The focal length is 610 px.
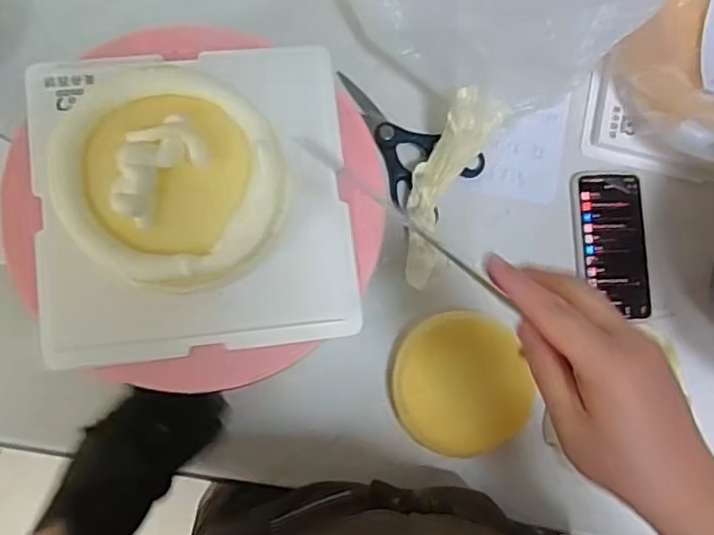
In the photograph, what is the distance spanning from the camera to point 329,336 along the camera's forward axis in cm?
48.7

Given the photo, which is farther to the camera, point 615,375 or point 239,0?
point 239,0

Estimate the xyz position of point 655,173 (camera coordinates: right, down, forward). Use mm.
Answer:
(332, -104, 659)

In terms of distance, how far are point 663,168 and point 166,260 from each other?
1.803ft

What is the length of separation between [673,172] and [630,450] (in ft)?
1.50

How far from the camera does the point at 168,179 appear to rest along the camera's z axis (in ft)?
1.29

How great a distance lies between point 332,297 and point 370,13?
307 millimetres

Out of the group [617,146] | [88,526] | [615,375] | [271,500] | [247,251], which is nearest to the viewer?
[615,375]

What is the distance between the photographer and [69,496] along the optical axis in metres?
0.47

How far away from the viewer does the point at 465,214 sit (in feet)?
2.11

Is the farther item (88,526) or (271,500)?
(271,500)

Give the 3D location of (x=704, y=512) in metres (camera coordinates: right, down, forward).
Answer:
(0.191, 0.134, 0.328)

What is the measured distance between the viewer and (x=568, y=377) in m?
0.34

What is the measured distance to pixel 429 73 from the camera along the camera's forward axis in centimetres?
60.7

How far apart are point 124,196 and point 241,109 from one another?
0.10m

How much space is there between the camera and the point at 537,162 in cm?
66.3

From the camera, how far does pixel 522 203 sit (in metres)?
0.66

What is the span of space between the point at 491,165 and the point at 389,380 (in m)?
0.26

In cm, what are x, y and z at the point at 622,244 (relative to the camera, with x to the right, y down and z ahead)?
(29.3, -2.5, 65.9)

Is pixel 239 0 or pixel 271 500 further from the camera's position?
pixel 239 0

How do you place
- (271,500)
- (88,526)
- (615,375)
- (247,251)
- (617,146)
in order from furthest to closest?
(617,146), (271,500), (88,526), (247,251), (615,375)

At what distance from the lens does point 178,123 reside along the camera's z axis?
39.8 cm

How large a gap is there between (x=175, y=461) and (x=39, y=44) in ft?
1.48
